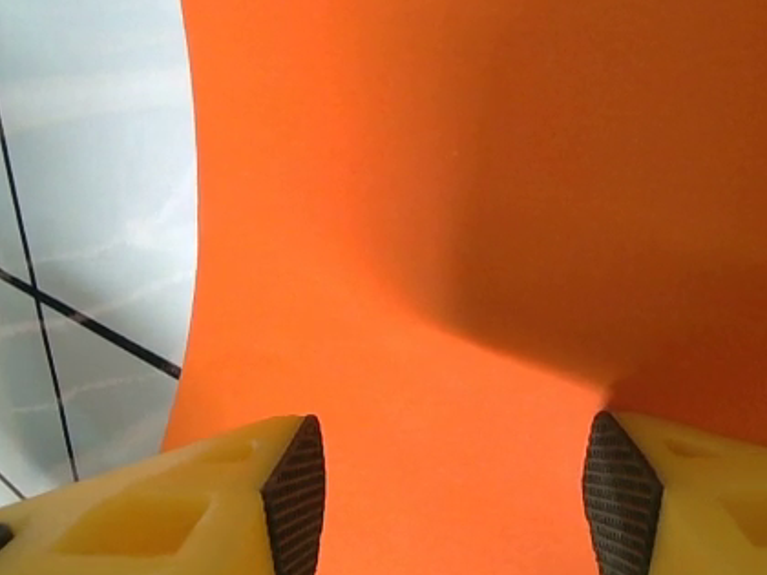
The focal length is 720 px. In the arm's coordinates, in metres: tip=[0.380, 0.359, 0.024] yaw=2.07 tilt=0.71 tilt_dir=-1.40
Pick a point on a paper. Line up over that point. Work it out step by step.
Paper: at (556, 66)
Where the gripper would land: (507, 413)
Error right in the picture ≈ 0.007 m
Error up in the picture ≈ 0.049 m
Picture right, in the arm's axes = (cos(yaw), sin(yaw)) = (cos(2.07), sin(2.07)) = (-0.479, 0.878)
Picture up, in the arm's axes = (-sin(yaw), cos(yaw)) = (-0.878, -0.479)
Move = error right · picture right + error up · picture up = 0.007 · (-0.479, 0.878) + 0.049 · (-0.878, -0.479) = (-0.046, -0.017) m
Target = tip + move = (0.380, 0.359) + (-0.046, -0.017) = (0.334, 0.342) m
Length of the move = √((-0.046)² + (-0.017)²) = 0.049 m
Lined up before the move (within 0.02 m)? 0.049 ≥ 0.02, so no
